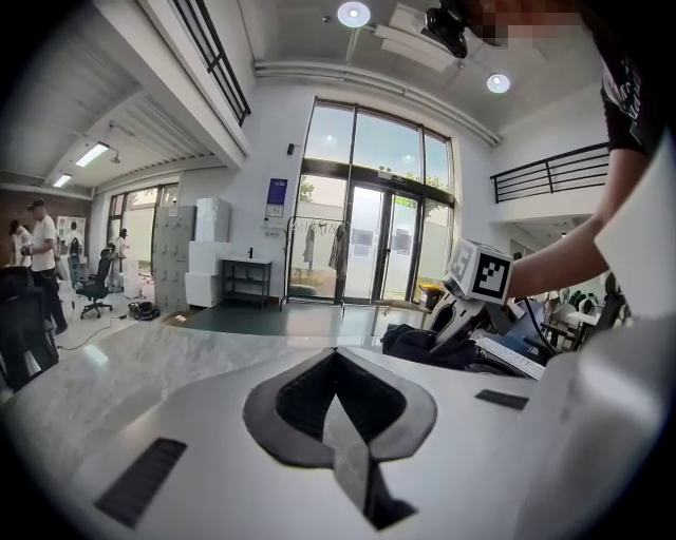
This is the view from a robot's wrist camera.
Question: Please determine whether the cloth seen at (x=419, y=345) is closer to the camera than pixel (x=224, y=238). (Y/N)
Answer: Y

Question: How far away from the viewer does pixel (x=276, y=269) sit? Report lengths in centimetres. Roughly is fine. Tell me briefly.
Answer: From the lens, pixel (x=276, y=269) is about 252 cm away.

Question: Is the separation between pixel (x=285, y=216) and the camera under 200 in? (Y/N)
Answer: Y

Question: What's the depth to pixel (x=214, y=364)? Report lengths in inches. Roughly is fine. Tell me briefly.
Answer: Pixel (x=214, y=364) appears at a camera distance of 10 in.

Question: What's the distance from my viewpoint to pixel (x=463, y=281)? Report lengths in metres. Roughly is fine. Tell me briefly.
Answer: The estimated depth of pixel (x=463, y=281) from the camera is 0.18 m.

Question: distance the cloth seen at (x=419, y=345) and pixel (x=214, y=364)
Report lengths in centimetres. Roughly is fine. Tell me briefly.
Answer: distance from the cloth seen at (x=419, y=345) to pixel (x=214, y=364) is roughly 40 cm

